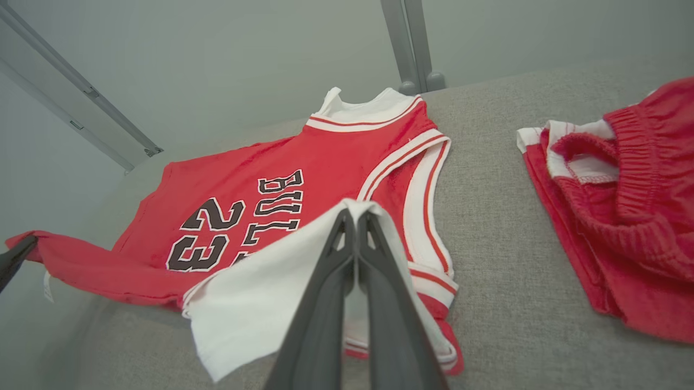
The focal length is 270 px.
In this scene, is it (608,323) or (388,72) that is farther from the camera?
(388,72)

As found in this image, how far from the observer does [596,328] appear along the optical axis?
12.6cm

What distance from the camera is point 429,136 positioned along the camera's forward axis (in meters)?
0.234

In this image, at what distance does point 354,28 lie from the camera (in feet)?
1.772

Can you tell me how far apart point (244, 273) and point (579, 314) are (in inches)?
6.68

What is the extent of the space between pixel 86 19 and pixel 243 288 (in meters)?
0.936

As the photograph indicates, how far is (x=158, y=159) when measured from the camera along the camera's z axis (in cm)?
53.3

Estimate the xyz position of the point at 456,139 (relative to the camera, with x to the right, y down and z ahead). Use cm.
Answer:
(10.1, -4.9, 24.4)

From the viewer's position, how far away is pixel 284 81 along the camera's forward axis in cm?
66.9

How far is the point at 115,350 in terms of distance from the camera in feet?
0.783

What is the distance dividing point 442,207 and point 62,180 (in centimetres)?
107.9

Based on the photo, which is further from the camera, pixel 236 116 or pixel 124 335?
pixel 236 116

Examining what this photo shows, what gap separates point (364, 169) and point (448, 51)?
43.6cm

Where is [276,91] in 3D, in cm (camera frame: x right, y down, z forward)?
(-18.4, -26.6, 69.4)

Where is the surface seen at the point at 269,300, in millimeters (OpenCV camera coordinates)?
(-37, 51, 125)

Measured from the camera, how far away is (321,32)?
0.557 meters

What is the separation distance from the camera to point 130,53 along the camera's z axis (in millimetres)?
696

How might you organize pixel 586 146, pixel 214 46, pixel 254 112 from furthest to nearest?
pixel 254 112 > pixel 214 46 > pixel 586 146

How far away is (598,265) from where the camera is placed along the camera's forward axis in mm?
136

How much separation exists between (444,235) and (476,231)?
21mm

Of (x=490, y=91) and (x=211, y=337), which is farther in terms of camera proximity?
(x=490, y=91)

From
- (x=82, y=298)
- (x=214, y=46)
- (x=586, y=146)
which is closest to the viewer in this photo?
(x=586, y=146)

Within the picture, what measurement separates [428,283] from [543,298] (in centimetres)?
6.2
